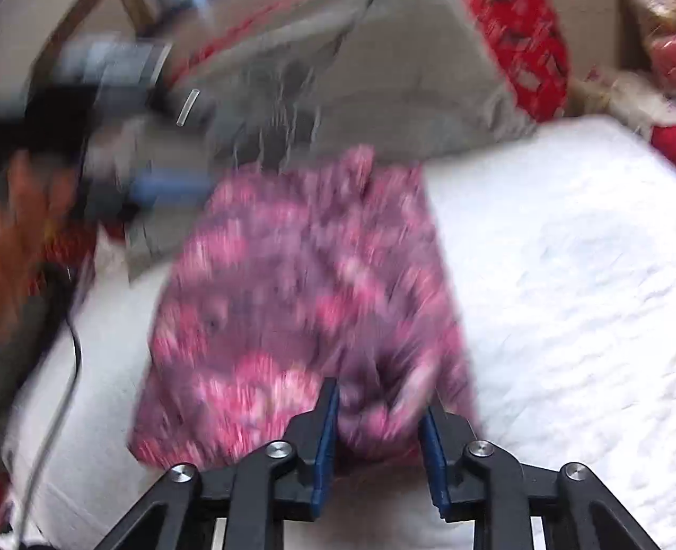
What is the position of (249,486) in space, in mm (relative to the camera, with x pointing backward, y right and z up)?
(-60, -21, -47)

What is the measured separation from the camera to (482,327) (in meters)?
0.156

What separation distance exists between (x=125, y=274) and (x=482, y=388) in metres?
0.679

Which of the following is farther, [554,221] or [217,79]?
[217,79]

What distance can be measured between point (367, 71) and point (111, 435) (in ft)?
1.447

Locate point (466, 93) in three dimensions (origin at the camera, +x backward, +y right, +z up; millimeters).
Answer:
(-294, 133, 200)

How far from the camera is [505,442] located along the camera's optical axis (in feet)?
0.348

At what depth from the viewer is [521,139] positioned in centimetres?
30.8

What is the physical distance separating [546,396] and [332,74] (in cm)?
36.1

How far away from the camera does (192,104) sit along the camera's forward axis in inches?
15.19

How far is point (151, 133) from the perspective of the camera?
42.1 cm

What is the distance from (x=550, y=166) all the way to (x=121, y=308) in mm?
570

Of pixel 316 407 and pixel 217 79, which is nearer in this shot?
pixel 316 407

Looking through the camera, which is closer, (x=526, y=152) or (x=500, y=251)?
(x=500, y=251)

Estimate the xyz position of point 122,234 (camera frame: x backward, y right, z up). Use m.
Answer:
(-0.663, -0.527, 0.106)

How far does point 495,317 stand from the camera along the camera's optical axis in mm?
157

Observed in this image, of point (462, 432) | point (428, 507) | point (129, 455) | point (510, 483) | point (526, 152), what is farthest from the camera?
point (526, 152)

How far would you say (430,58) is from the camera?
285mm

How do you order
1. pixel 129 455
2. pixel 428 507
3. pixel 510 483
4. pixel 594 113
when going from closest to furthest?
pixel 510 483, pixel 428 507, pixel 129 455, pixel 594 113

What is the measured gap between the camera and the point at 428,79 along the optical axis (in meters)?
0.295

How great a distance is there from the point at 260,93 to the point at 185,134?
13.1cm

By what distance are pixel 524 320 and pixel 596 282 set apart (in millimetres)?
52

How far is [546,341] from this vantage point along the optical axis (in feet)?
0.431
